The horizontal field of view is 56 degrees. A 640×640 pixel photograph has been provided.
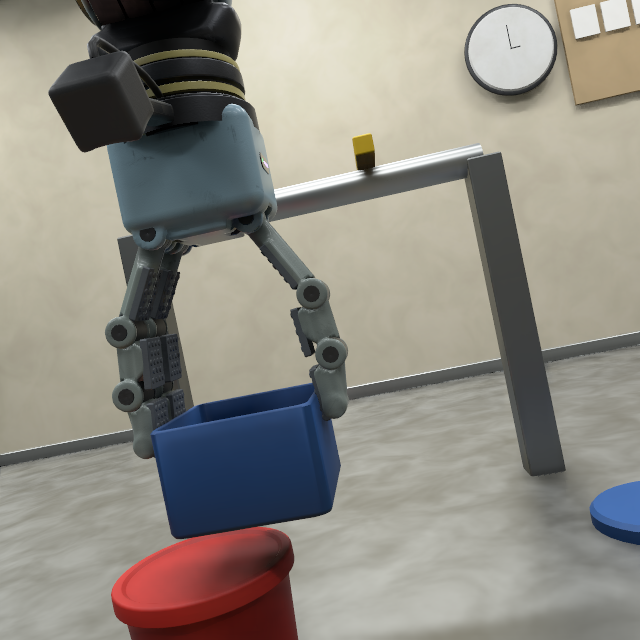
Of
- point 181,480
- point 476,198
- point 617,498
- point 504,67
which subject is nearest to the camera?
point 181,480

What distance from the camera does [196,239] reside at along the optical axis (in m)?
0.289

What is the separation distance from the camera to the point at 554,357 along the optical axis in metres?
1.133

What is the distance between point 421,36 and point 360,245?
65.69 inches

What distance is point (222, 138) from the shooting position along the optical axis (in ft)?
0.876

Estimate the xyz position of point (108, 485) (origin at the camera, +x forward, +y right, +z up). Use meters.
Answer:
(0.839, -0.296, -0.232)

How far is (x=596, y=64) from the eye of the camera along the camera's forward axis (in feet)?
14.636

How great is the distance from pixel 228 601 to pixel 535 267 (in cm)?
466.0

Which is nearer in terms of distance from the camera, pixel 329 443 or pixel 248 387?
pixel 329 443

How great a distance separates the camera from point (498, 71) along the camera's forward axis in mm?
4471

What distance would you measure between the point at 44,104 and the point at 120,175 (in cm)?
540.3

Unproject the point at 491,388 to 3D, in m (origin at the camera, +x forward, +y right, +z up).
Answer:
(0.982, 0.281, -0.112)

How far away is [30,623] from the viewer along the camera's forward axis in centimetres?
42.5

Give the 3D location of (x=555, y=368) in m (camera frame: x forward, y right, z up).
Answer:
(1.049, 0.412, -0.085)

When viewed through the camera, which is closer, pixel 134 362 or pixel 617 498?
pixel 134 362

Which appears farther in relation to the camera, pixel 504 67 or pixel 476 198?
pixel 504 67

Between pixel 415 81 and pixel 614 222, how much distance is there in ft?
6.084

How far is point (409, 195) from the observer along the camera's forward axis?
15.273 feet

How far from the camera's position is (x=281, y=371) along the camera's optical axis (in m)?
4.786

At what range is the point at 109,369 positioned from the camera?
4921mm

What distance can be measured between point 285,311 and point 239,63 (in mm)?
2003

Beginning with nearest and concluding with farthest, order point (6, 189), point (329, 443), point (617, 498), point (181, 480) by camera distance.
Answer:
point (181, 480) < point (329, 443) < point (617, 498) < point (6, 189)

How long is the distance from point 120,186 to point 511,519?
1.141 ft
